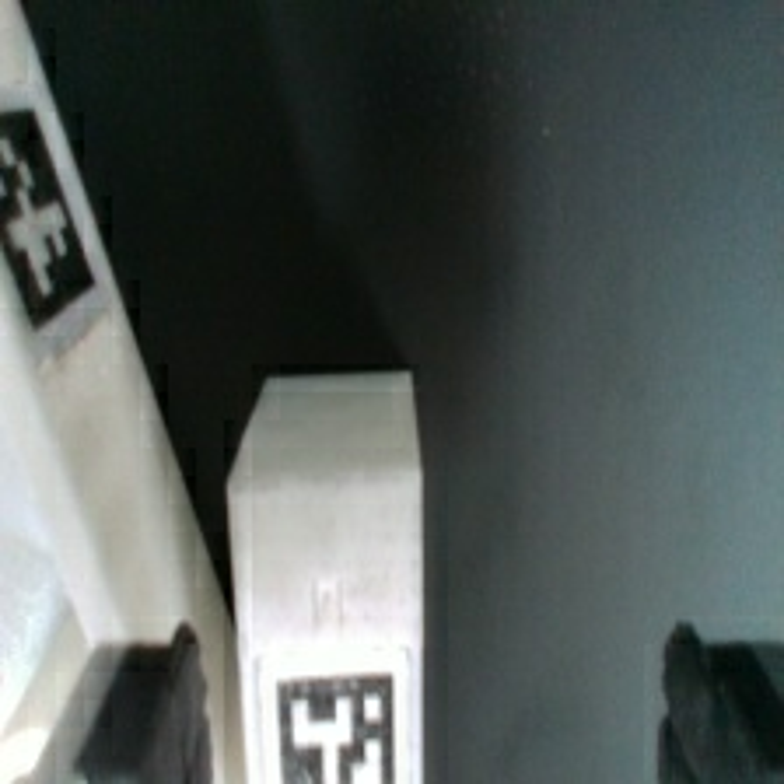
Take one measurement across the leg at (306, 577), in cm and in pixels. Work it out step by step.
Physical size: about 3.0 cm
Edge pixels: (232, 577), (421, 577)
Apparent size = 421 - 232 = 189 px
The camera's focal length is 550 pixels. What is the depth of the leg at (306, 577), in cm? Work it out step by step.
Depth = focal length * physical size / apparent size = 550 * 3.0 / 189 = 8.7 cm
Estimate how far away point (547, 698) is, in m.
0.13
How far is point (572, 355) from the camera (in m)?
0.12
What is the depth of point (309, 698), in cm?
9.4
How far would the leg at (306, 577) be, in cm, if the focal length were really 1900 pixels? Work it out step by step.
Depth = focal length * physical size / apparent size = 1900 * 3.0 / 189 = 30.2 cm
